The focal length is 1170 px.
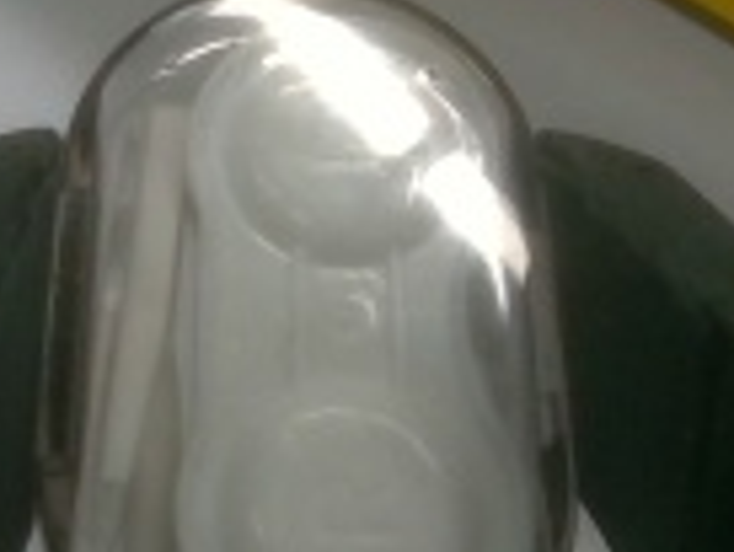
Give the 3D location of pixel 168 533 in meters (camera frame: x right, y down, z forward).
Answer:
(-0.013, 0.016, 0.075)

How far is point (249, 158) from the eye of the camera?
0.082 metres

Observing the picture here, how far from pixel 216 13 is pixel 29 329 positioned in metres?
0.028

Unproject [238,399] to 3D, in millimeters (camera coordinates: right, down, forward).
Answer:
(-9, 8, 77)

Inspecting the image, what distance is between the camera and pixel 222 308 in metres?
0.079

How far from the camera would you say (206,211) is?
0.081m

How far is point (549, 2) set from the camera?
0.222 m

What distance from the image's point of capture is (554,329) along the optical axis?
0.085 m

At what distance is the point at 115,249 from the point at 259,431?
0.64 inches

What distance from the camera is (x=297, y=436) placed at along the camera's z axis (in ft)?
0.249

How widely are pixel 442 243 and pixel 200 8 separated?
26 millimetres

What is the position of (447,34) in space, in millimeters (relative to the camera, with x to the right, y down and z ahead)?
(6, -18, 88)

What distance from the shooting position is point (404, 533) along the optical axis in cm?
7.5

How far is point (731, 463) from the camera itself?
0.076 meters

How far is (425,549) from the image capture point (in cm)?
7.5
